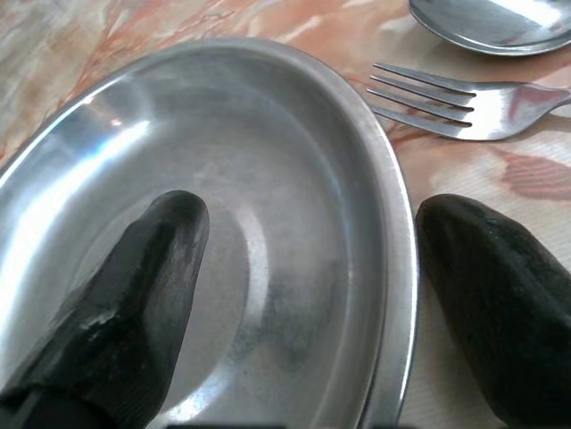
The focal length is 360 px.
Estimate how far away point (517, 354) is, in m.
0.060
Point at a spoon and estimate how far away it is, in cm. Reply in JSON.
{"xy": [494, 27], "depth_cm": 11.1}
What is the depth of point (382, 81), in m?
0.133
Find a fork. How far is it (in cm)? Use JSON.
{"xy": [480, 111], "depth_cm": 10.8}
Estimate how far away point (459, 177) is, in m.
0.106
